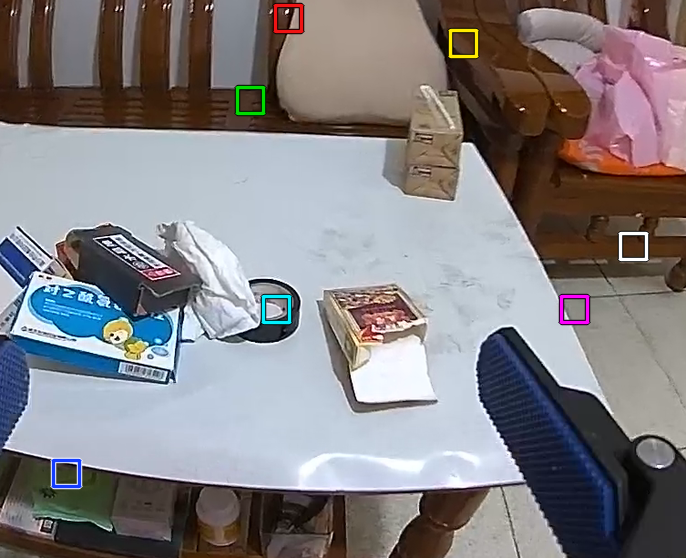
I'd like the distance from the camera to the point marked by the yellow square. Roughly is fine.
Looks like 1.1 m.
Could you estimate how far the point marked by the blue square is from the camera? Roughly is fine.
Roughly 0.6 m from the viewpoint.
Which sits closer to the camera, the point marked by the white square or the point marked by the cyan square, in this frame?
Should be the point marked by the cyan square.
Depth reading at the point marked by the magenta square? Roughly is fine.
Estimated at 1.3 m.
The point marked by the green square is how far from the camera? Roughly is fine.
The depth is 1.4 m.
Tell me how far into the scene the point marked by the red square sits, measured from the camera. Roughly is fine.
About 1.3 m.
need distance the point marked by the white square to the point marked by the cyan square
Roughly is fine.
Straight line: 1.1 m.
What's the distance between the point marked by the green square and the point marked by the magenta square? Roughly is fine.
The distance is about 1.0 m.
